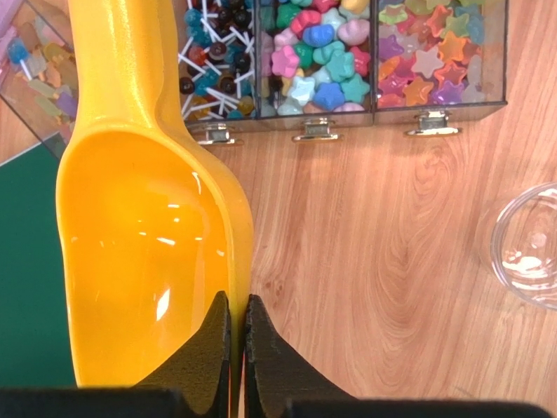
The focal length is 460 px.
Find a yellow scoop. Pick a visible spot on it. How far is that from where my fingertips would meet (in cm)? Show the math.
Where the fingertips would meet: pixel (239, 306), depth ~ 14.9 cm
Yellow scoop: pixel (149, 197), depth ~ 15.2 cm
Ahead = object depth - fingertip depth = 15.2 - 14.9 = 0.3 cm
Right of the fingertips ~ -3.0 cm
Down from the fingertips ~ -3.6 cm
Distance = sqrt(ahead**2 + right**2 + down**2) = sqrt(0.3**2 + (-3.0)**2 + (-3.6)**2) = 4.7 cm
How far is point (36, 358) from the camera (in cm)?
44.8
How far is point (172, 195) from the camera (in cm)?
15.2
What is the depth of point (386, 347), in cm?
38.1
